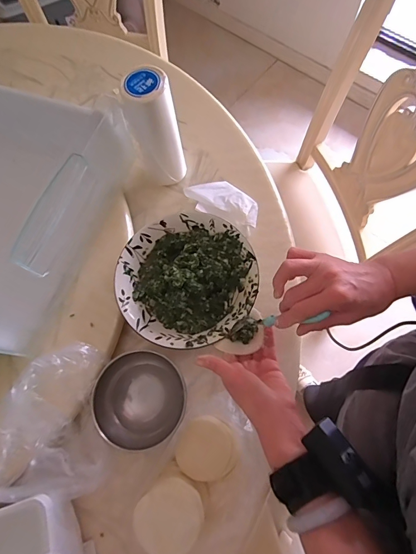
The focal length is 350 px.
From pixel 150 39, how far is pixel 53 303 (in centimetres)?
86.1

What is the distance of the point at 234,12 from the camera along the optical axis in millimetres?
1428

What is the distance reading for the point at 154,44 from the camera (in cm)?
99.1

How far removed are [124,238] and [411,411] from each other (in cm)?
43.8

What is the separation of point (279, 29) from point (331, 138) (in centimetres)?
50.3

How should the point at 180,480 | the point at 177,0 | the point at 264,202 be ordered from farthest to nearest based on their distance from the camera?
the point at 177,0, the point at 264,202, the point at 180,480

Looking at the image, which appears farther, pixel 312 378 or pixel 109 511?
pixel 312 378

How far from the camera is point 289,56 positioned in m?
1.437

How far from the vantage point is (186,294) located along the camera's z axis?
1.644 feet

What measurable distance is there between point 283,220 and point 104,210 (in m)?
0.301

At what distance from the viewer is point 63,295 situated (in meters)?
0.532

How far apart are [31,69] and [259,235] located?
60.3cm

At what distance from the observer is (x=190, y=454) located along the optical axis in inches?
18.64

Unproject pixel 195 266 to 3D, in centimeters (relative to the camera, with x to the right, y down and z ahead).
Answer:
(-1.8, -1.6, 51.8)

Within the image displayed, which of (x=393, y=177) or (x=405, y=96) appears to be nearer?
(x=405, y=96)

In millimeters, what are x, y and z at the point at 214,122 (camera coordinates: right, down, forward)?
(14, -303, 668)

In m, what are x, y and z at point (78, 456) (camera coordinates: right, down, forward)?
(-0.170, 0.237, 0.476)

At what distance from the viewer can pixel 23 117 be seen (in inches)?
25.44

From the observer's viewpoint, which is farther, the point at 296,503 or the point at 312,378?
the point at 312,378

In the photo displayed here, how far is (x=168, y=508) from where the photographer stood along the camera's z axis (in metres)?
0.422

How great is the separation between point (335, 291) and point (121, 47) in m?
0.688

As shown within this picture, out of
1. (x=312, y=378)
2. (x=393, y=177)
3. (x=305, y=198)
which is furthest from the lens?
(x=312, y=378)

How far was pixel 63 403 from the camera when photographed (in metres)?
0.469
